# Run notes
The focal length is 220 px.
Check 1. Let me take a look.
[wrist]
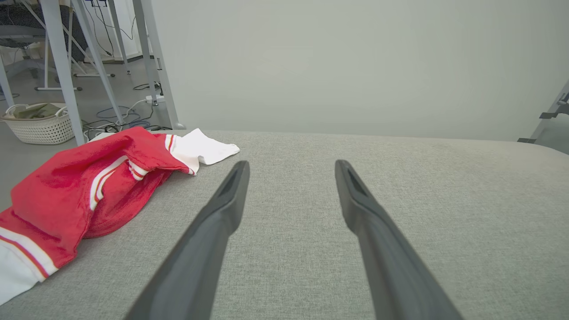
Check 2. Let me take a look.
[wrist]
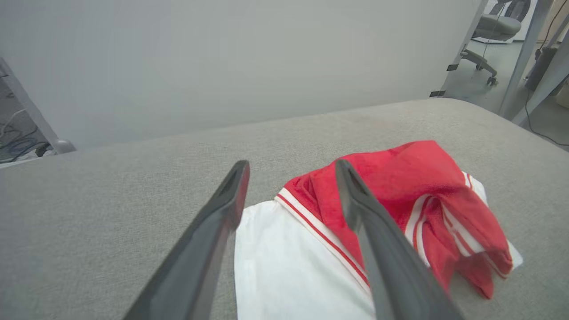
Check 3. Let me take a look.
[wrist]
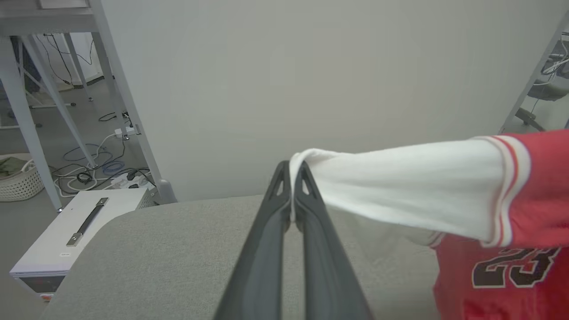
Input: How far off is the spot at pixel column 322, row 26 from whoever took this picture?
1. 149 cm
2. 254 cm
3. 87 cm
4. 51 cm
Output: 4
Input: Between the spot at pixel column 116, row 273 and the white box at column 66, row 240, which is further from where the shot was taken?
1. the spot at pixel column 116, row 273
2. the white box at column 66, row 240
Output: 2
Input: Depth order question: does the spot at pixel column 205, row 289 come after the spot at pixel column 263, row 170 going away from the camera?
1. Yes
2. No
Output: 2
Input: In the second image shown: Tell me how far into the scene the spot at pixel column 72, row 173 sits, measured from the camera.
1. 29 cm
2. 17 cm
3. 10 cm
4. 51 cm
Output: 1
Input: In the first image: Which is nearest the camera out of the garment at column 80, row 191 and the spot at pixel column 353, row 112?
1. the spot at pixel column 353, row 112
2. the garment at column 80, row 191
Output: 2
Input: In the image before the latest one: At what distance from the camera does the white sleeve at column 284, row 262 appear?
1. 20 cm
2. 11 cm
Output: 1
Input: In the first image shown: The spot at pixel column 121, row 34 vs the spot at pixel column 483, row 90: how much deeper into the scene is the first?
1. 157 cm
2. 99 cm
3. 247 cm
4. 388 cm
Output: 1
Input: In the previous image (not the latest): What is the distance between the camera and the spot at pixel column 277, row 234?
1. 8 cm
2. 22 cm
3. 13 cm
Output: 2
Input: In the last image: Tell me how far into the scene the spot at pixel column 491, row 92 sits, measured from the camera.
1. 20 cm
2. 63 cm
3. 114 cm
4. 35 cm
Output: 2
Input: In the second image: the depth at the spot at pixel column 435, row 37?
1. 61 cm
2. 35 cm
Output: 1
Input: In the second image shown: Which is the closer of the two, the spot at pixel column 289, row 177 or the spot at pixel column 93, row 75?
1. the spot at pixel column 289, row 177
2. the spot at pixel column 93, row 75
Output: 1
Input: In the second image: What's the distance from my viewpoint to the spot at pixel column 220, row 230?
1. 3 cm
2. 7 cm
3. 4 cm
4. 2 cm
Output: 2
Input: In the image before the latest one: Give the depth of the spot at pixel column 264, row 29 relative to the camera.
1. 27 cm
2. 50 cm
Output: 2
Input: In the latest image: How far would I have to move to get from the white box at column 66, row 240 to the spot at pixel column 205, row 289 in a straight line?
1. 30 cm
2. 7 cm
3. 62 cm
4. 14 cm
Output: 3
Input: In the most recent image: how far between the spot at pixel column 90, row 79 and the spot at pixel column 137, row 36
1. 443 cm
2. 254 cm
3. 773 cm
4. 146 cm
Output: 2
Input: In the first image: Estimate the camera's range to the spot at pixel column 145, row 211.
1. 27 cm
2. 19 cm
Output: 1
